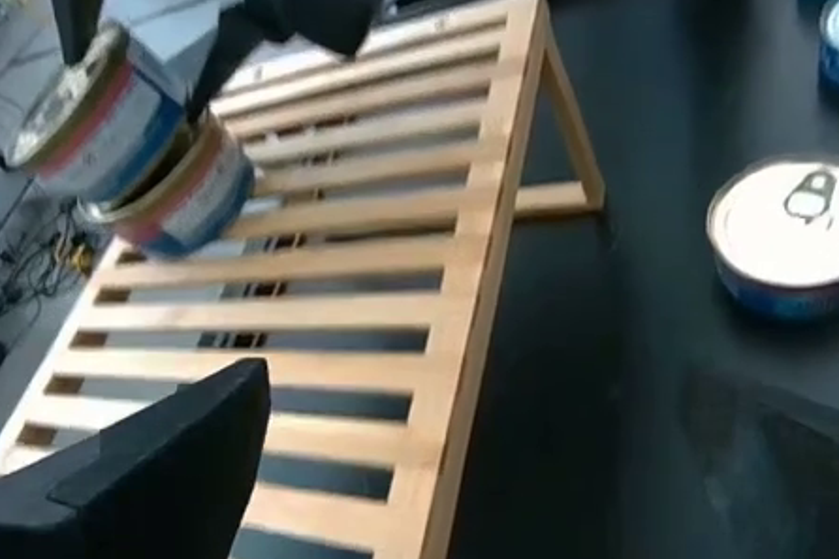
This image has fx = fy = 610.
The true width of the gold-lidded tin located at (104,121) is 78 millimetres.
Of the blue-labelled can located at (802,215) and the gold-lidded tin located at (104,121), the one with the larger depth is the blue-labelled can.
